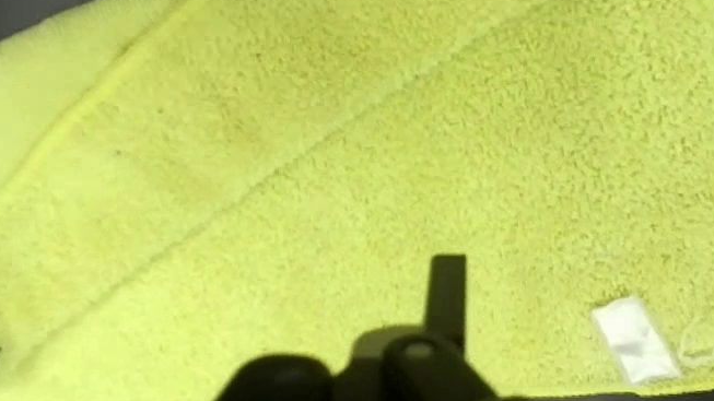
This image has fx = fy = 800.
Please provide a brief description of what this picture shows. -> The picture shows a yellow-green, fluffy cloth with a crease across it and a white tag near its lower right edge, with dark gripper parts visible at the bottom.
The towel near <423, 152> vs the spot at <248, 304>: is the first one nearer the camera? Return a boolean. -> true
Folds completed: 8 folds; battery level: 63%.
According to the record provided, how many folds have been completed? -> The record states that 8 folds have been completed.
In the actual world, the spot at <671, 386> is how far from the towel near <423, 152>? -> 12.2 cm
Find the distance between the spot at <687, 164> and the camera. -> 23.7 cm
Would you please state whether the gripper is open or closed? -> It appears closed.
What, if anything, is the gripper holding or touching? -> Nothing that can be clearly seen.
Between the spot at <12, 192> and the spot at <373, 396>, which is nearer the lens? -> the spot at <373, 396>
